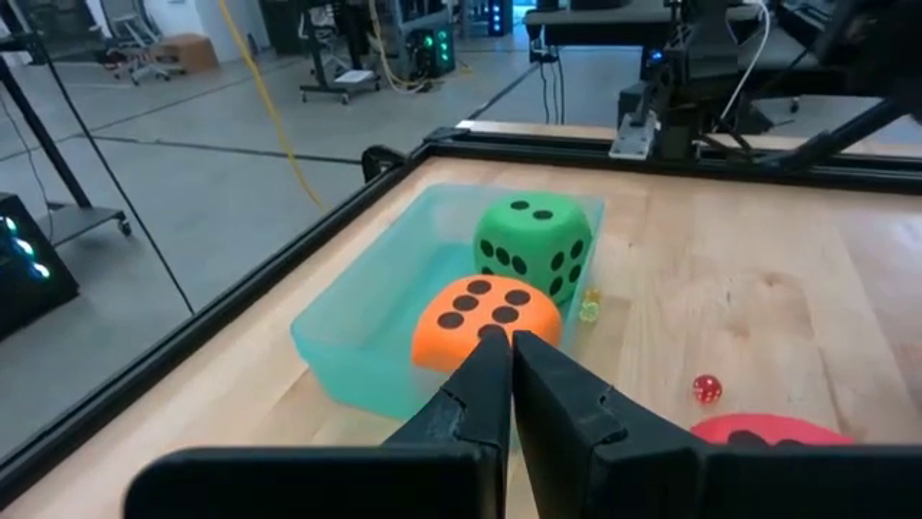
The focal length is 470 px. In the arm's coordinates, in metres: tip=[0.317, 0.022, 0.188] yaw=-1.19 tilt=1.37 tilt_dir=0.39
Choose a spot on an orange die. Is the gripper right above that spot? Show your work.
Orange die: at (483, 317)
Going straight down, the gripper lands: below the image
Gap right in the image ≈ -0.005 m
Gap up in the image ≈ 0.153 m
Image right, in the arm's axes = (cos(yaw), sin(yaw)) = (cos(-1.19), sin(-1.19)) = (0.372, -0.928)
Image up, in the arm's axes = (-sin(yaw), cos(yaw)) = (0.928, 0.372)
Move = gap right · image right + gap up · image up = -0.005 · (0.372, -0.928) + 0.153 · (0.928, 0.372) = (0.140, 0.062) m
Target = tip + move = (0.317, 0.022) + (0.140, 0.062) = (0.457, 0.084) m
Length of the move = √(0.140² + 0.062²) = 0.153 m
Lined up (within 0.02 m)? 0.153 ≥ 0.02, so no
